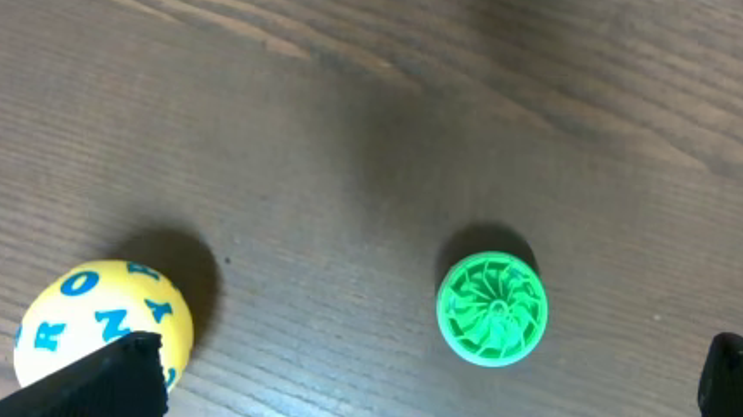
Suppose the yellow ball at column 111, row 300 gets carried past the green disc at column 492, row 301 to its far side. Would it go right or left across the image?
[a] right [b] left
[a]
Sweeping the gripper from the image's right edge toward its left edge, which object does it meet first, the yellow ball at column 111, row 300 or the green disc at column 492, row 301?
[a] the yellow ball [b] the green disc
[b]
